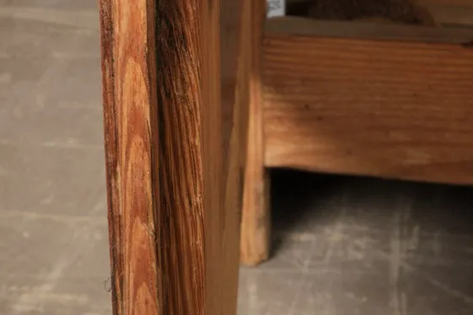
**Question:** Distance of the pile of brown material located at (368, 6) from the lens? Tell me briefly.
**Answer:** About 90.1 centimeters from the camera.

